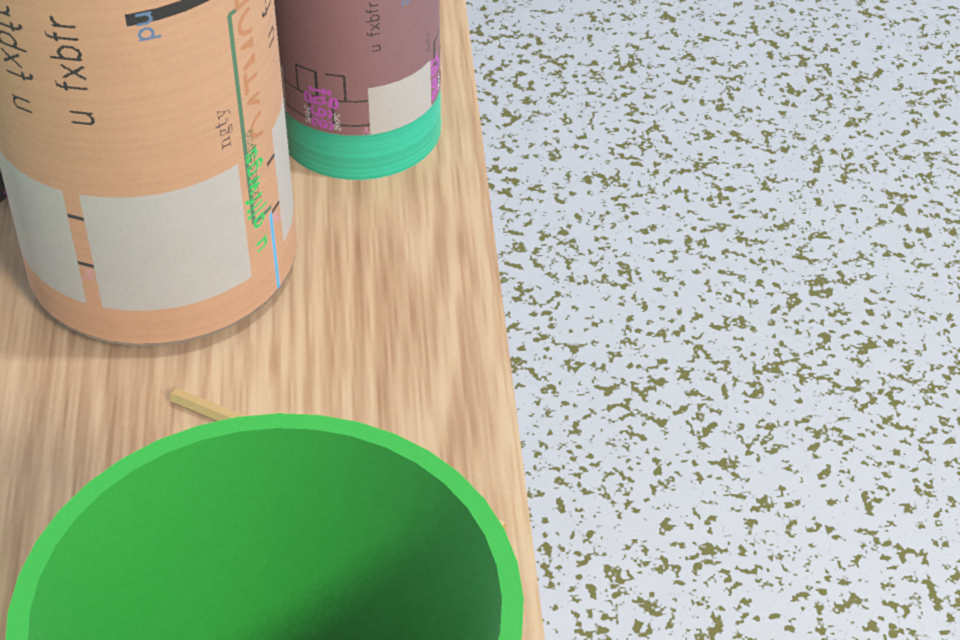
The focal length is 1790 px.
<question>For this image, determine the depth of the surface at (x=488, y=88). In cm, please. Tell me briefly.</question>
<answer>Approximately 189.8 centimetres.</answer>
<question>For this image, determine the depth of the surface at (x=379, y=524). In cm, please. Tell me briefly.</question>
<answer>Approximately 27.6 centimetres.</answer>
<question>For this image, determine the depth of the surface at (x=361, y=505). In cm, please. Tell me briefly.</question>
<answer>Approximately 27.5 centimetres.</answer>
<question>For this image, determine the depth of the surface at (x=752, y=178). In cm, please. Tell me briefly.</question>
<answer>Approximately 179.5 centimetres.</answer>
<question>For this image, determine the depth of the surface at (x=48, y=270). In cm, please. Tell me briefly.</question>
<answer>Approximately 41.1 centimetres.</answer>
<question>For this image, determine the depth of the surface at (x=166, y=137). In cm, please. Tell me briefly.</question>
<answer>Approximately 37.7 centimetres.</answer>
